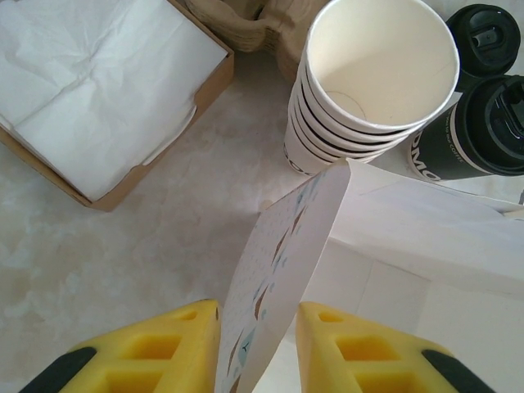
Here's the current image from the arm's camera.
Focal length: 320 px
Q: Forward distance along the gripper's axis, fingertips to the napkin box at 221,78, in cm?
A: 28.9
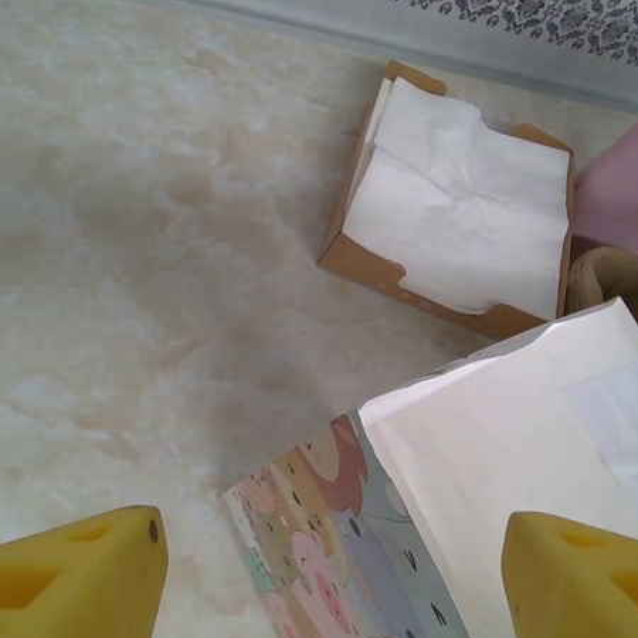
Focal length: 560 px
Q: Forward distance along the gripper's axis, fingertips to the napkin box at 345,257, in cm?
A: 36.2
